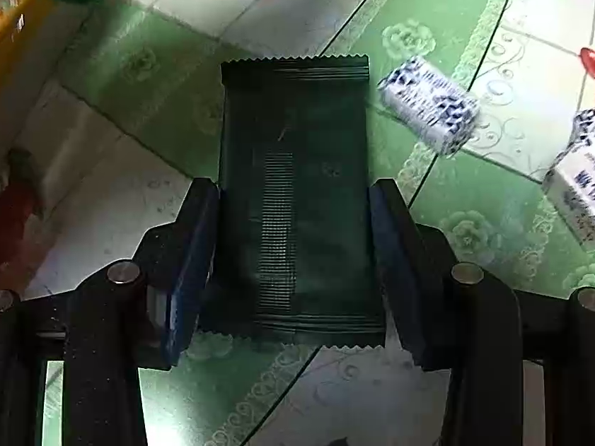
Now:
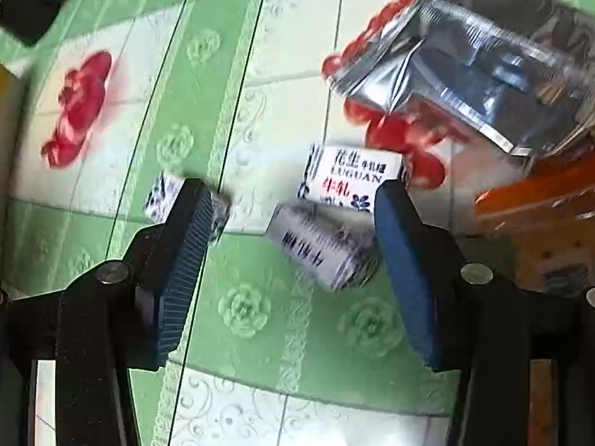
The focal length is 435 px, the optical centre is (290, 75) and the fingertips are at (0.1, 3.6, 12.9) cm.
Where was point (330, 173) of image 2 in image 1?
out of view
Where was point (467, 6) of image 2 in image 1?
out of view
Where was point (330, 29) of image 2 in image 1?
[586, 27]
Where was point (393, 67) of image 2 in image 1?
out of view
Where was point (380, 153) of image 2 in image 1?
out of view
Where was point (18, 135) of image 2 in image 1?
out of view
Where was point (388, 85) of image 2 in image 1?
out of view
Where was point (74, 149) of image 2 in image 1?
out of view
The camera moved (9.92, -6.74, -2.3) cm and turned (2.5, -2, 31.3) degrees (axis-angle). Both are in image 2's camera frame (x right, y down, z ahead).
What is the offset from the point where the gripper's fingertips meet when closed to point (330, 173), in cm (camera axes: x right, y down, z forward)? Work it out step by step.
Same point in image 1: out of view, so can't triangulate
Depth ≈ 13.9 cm
Right of the camera = (x - centre x) · depth / focal length = (330 - 290) · 13.9 / 435 = 1.3 cm
Down from the camera = (y - centre y) · depth / focal length = (173 - 75) · 13.9 / 435 = 3.1 cm
Offset = (right, down, depth) - fingertips = (1.3, 3.1, 13.9) - (0.1, 3.6, 12.9) = (1.2, -0.5, 1.0) cm
Is that point where the fingertips would close? maybe
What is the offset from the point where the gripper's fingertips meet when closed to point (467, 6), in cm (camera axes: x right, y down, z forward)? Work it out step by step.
Same point in image 1: out of view, so can't triangulate
Depth ≈ 13.4 cm
Right of the camera ≈ 5.9 cm
Down from the camera ≈ -2.3 cm
Offset = (right, down, depth) - fingertips = (5.9, -2.3, 13.4) - (0.1, 3.6, 12.9) = (5.8, -5.9, 0.5) cm
Is that point where the fingertips would close? no
